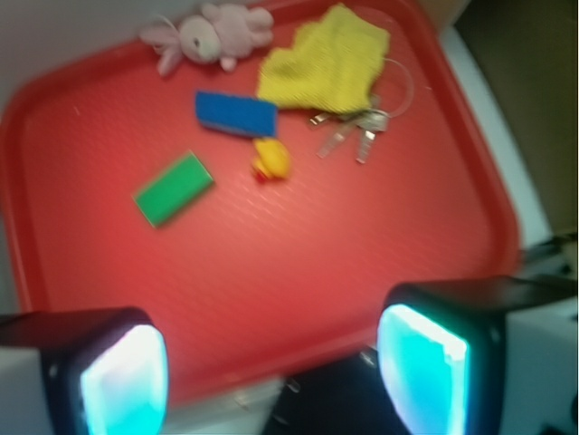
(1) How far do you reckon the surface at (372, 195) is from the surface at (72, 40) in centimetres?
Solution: Approximately 32.1 cm.
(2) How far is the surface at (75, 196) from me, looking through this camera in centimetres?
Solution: Approximately 25.1 cm.
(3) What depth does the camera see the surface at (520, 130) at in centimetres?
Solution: Approximately 24.4 cm.
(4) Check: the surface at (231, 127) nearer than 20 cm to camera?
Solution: No.
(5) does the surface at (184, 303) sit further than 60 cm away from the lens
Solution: No.
